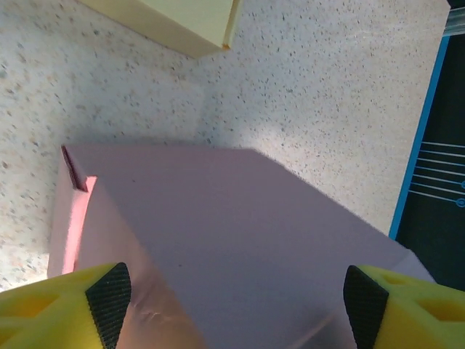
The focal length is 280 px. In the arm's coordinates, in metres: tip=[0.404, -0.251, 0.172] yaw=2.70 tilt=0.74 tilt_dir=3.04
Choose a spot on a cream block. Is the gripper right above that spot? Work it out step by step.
Cream block: at (182, 22)
Going straight down, the gripper lands at: (187, 243)
Error right in the image ≈ 0.051 m
Error up in the image ≈ 0.107 m
Image right, in the arm's axes = (cos(yaw), sin(yaw)) = (cos(2.70), sin(2.70)) = (-0.904, 0.427)
Image up, in the arm's axes = (-sin(yaw), cos(yaw)) = (-0.427, -0.904)
Move = error right × image right + error up × image up = 0.051 × (-0.904, 0.427) + 0.107 × (-0.427, -0.904) = (-0.092, -0.075) m
Target = tip + move = (0.404, -0.251) + (-0.092, -0.075) = (0.312, -0.326) m
Distance to move = √((-0.092)² + (-0.075)²) = 0.119 m
Lined up (within 0.02 m)? 0.119 ≥ 0.02, so no
